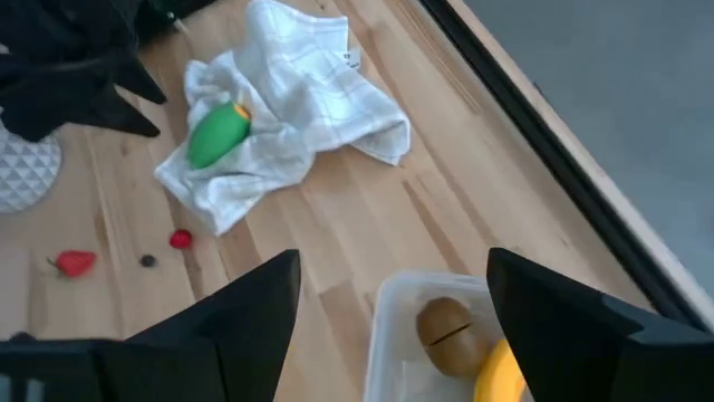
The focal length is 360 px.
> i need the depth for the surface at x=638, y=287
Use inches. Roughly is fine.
13
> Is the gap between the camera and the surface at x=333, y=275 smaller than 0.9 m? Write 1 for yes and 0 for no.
1
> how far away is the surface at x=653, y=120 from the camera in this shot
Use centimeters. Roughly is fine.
119
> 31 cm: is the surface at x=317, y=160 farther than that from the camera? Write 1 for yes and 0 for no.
1
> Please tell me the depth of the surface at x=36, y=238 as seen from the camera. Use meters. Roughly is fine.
0.47
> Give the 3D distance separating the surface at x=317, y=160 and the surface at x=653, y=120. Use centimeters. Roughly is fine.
129
